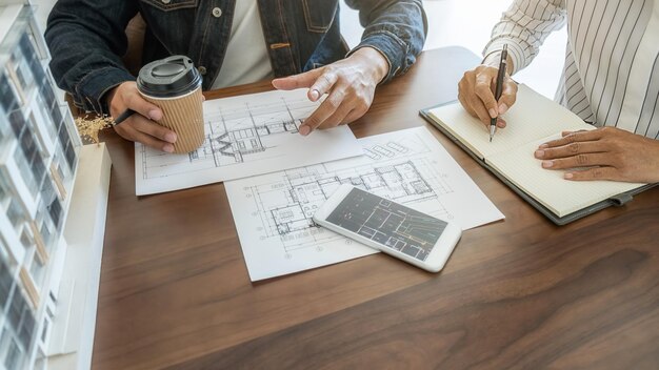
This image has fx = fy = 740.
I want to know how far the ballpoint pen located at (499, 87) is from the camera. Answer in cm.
93 centimeters.
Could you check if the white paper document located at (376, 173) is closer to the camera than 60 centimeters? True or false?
False.
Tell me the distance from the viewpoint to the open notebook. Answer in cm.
87 centimeters.
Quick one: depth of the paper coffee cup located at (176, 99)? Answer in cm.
82 centimeters.
